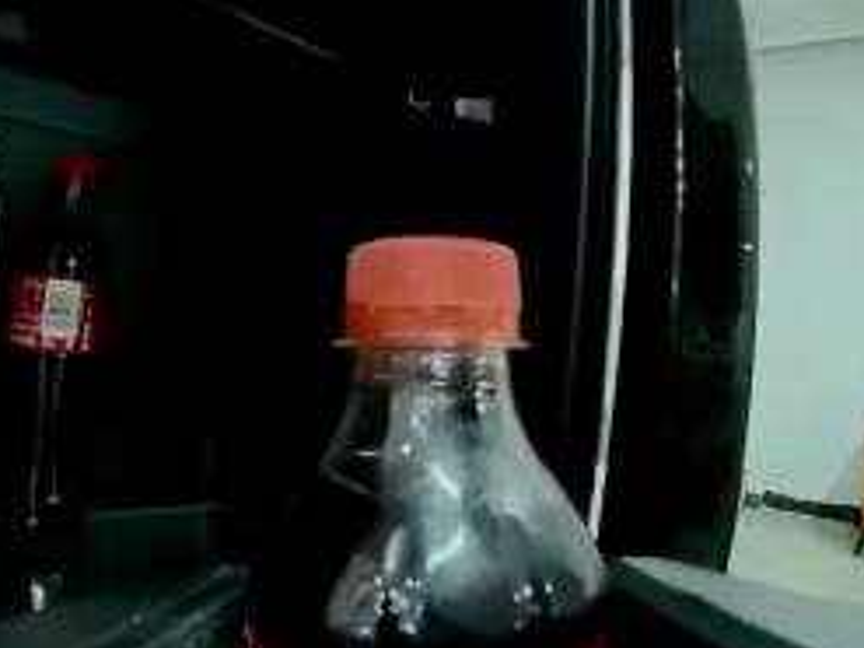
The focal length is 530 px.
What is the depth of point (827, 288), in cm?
252.4
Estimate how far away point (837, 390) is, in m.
2.451
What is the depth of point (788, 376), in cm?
262.0
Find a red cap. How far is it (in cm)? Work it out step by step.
Position in the image: (411, 292)
Endpoints: (348, 292), (519, 292)
Size in the image = 519 - 348 = 171 px
Actual size ≈ 2.7 cm
Depth = focal length * actual size / size in the image = 530 * 2.7 / 171 = 8.4 cm
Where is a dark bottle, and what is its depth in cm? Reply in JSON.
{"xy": [54, 299], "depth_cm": 28.3}
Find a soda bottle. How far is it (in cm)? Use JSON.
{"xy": [425, 628], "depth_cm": 6.1}
